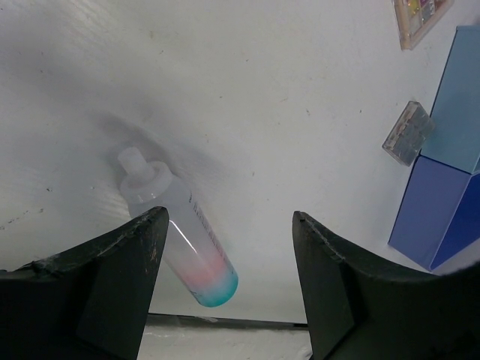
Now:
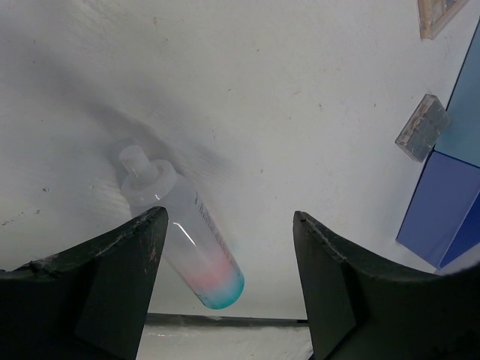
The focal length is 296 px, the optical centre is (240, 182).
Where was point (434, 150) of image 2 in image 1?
[420, 154]
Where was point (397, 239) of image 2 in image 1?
[389, 243]
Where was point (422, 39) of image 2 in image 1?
[402, 50]
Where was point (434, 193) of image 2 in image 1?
[423, 197]
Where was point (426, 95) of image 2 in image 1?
[410, 102]
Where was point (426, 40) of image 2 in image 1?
[406, 51]
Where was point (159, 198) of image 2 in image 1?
[155, 196]
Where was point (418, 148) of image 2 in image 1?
[404, 152]
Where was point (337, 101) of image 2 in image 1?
[323, 108]
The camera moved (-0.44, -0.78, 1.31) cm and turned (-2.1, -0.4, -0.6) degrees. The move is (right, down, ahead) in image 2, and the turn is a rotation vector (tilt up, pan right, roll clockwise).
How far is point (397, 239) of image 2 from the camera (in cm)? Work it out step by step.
In image 1: (389, 243)
Lens distortion: small
Without the rotation = (389, 243) rotated by (2.1, 0.4, 0.6) degrees = (390, 234)
Disparity in x = 390 - 397 = -7 px, too small to triangulate
Depth by eye: about 48.9 cm
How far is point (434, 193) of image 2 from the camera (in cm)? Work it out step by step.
In image 1: (423, 197)
Lens distortion: small
Without the rotation = (423, 197) rotated by (2.1, 0.4, 0.6) degrees = (426, 188)
Disparity in x = 426 - 434 = -8 px, too small to triangulate
Depth by eye: about 42.0 cm
